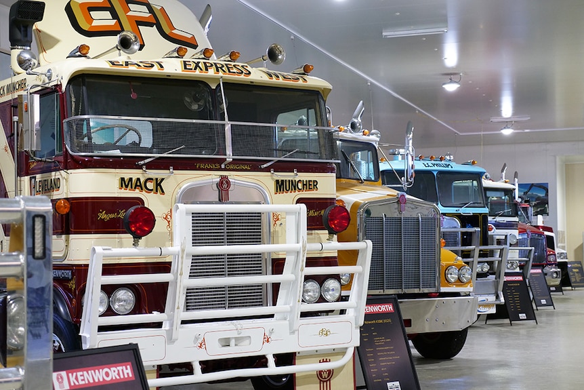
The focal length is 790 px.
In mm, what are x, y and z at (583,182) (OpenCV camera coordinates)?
(11557, -483, 31141)

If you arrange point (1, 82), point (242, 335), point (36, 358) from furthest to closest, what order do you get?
point (1, 82) → point (242, 335) → point (36, 358)

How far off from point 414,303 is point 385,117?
15.7 meters

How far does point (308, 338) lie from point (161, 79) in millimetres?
2196

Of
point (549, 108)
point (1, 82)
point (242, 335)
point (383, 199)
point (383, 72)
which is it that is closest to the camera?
point (242, 335)

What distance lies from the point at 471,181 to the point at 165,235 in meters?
8.54

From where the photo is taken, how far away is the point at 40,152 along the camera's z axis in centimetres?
580

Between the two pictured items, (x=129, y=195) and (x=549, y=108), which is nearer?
(x=129, y=195)

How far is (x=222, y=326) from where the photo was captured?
531 centimetres

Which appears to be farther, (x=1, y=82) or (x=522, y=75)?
(x=522, y=75)

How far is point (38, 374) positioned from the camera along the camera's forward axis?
2.19 m

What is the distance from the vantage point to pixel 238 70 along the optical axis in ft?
20.1

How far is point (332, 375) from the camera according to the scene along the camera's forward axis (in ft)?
19.8

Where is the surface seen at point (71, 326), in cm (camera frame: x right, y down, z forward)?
(-149, 89, 532)

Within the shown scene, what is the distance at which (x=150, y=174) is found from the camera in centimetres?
556

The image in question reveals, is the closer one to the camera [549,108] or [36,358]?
[36,358]

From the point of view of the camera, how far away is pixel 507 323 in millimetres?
13836

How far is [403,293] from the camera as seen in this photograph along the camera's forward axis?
8.55m

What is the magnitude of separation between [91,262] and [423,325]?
443 cm

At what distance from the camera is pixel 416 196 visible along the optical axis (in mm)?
12758

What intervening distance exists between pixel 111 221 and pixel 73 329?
0.77 metres

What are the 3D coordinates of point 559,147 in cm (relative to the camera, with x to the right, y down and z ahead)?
(1017, -180, 2984)

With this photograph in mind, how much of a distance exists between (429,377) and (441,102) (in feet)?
45.5
